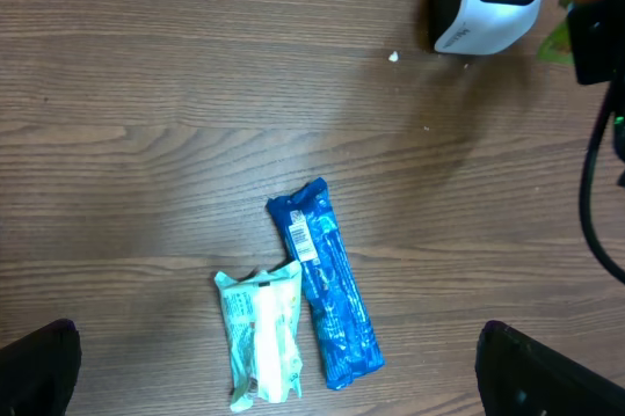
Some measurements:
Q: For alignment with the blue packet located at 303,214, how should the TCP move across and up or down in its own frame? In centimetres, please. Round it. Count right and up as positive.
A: 3, -9
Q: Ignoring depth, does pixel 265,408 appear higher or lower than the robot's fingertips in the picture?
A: lower
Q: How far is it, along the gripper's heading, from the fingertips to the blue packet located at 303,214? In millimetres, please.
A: 242
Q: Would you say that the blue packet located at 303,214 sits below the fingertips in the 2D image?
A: no
